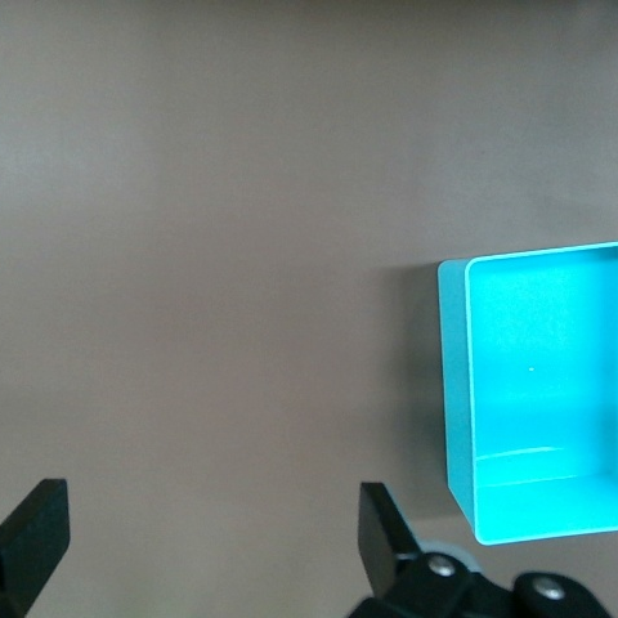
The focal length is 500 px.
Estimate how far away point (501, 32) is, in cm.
56.3
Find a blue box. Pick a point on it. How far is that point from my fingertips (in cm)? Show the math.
Where the fingertips would meet: at (218, 492), depth ≈ 16.4 cm
Blue box: at (550, 331), depth ≈ 61.7 cm
Ahead = object depth − fingertip depth = 61.7 − 16.4 = 45.3 cm
Right of the fingertips ≈ 38.3 cm
Down from the fingertips ≈ -3.4 cm
Distance = √(ahead² + right² + down²) = √(45.3² + 38.3² + (-3.4)²) = 59.4 cm
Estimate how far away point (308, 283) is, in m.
0.604
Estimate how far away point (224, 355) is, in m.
0.617
